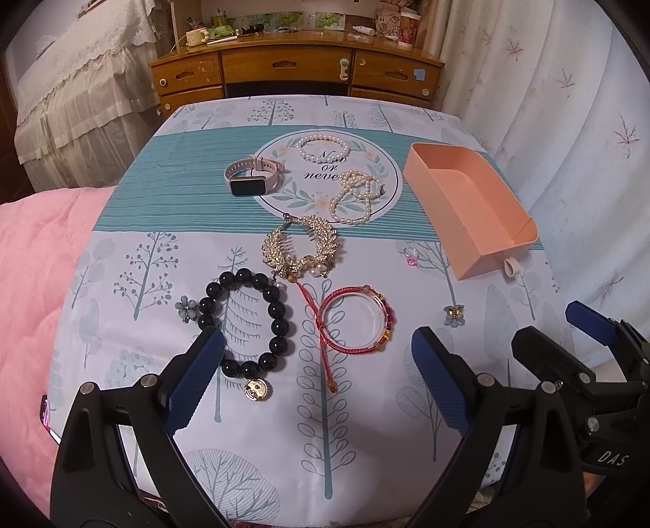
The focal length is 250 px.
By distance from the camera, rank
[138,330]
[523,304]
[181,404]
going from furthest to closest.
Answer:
[523,304] → [138,330] → [181,404]

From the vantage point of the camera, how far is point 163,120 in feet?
2.96

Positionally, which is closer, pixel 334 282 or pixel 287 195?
pixel 334 282

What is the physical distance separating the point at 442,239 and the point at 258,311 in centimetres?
20.4

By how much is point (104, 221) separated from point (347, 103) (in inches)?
19.10

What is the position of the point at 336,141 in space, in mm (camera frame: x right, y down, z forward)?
(26, -172, 350)

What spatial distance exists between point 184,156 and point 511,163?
0.69 m

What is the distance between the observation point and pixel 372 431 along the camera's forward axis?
0.513ft

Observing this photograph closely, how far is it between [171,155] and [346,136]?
0.936ft

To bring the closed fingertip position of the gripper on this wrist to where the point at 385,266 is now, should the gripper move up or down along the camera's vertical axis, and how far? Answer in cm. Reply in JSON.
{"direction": "up", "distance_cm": 2.4}

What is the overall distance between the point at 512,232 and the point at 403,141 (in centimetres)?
22.6

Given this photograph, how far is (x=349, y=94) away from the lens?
2.685ft

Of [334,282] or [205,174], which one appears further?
[205,174]

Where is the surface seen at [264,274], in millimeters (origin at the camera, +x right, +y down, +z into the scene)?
(-48, 17, 215)

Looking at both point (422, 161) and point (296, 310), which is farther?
point (422, 161)

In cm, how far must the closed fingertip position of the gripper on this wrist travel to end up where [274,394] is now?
9.0

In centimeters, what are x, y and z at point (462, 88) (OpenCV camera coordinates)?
(48.7, -56.6, 60.0)

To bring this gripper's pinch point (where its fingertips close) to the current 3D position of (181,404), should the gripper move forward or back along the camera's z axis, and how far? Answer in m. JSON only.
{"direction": "back", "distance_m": 0.065}

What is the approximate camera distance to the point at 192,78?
725 mm

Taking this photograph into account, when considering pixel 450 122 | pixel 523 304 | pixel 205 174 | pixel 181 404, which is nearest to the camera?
pixel 181 404

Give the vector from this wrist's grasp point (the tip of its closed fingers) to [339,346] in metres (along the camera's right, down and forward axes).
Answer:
(0.017, 0.038, 0.062)

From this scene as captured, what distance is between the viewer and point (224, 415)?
6.21 inches

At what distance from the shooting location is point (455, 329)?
203mm

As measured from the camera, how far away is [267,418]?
0.524ft

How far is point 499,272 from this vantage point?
23.8 centimetres

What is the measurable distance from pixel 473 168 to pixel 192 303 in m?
0.41

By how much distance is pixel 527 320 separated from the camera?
0.20m
